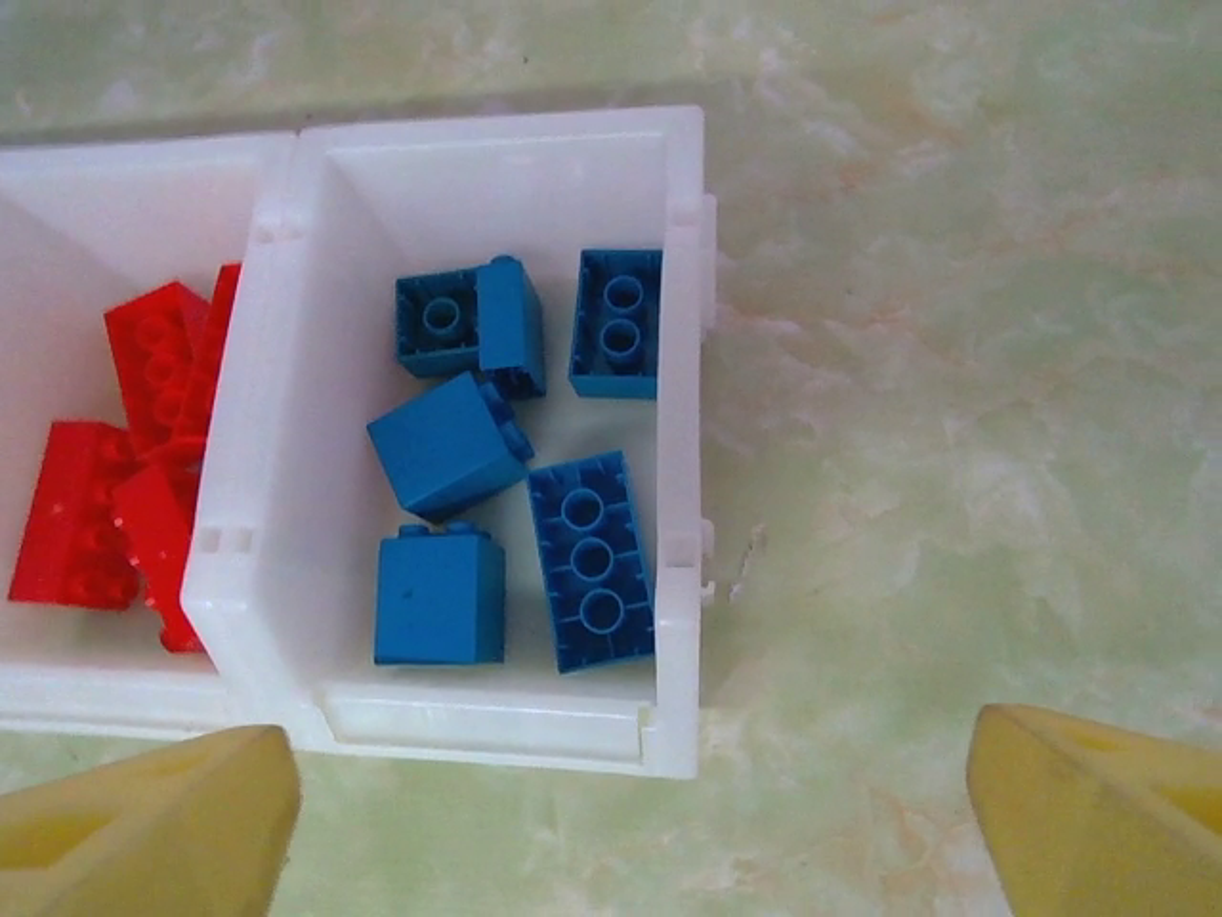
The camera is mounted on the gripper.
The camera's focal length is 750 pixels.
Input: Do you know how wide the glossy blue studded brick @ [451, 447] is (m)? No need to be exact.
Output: 0.04 m.
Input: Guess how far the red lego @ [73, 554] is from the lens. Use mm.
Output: 249 mm.
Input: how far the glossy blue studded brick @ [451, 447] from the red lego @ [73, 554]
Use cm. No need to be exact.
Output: 14 cm.
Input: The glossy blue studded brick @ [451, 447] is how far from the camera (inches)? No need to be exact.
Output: 9 in.
